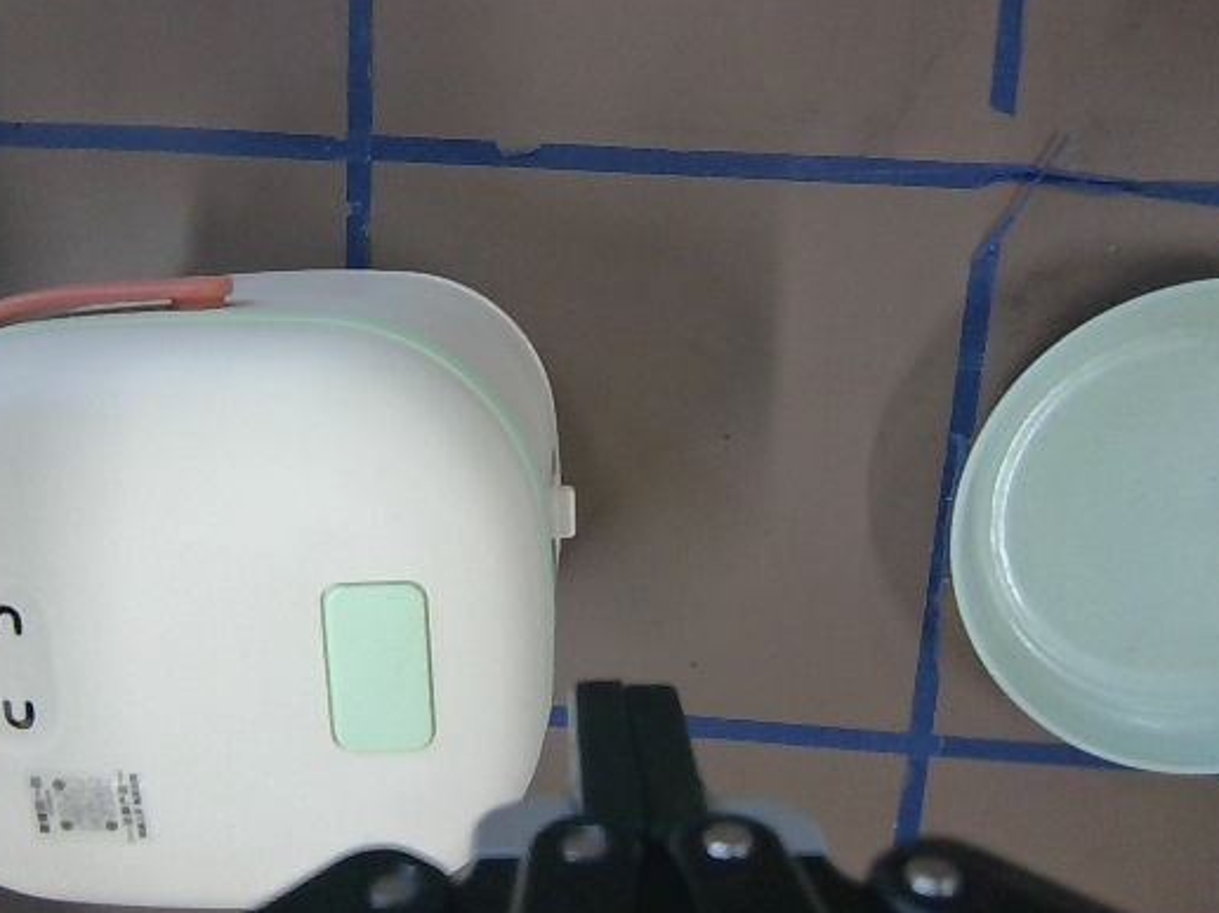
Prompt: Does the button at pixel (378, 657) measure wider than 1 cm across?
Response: yes

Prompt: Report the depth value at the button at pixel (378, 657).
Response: 27.2 cm

